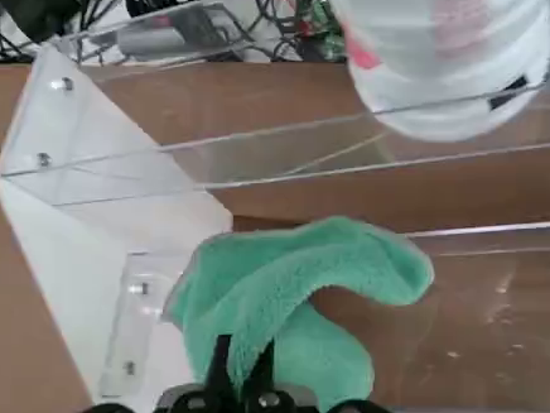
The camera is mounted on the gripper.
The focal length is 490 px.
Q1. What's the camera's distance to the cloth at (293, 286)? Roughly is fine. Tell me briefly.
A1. 15 centimeters.

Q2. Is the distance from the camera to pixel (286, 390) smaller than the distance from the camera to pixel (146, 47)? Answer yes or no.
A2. Yes

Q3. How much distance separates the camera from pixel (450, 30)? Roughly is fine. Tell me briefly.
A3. Estimated at 12 centimeters.

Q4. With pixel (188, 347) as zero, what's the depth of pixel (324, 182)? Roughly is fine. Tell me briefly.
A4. The gap is 25 centimeters.

